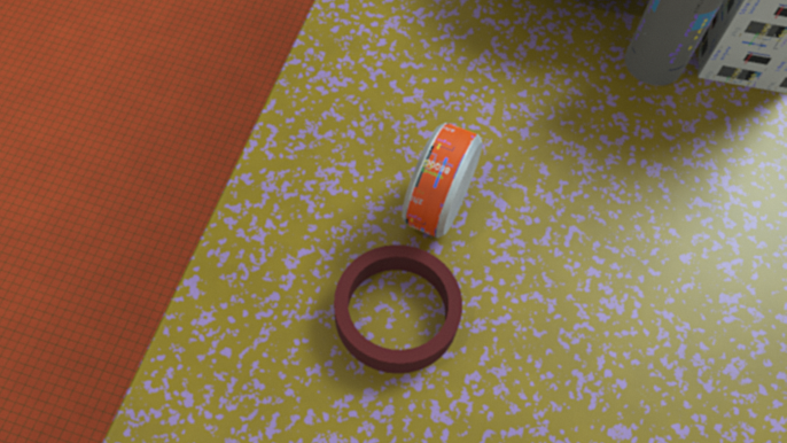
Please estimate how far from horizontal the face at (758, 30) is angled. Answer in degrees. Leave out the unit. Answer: 90
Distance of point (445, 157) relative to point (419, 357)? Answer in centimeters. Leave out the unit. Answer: 14.7
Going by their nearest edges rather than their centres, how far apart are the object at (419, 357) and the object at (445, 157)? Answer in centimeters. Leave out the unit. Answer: 1.4
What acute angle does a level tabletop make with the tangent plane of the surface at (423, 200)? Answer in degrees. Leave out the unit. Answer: 58
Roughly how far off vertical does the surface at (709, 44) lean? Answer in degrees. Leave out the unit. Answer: 0
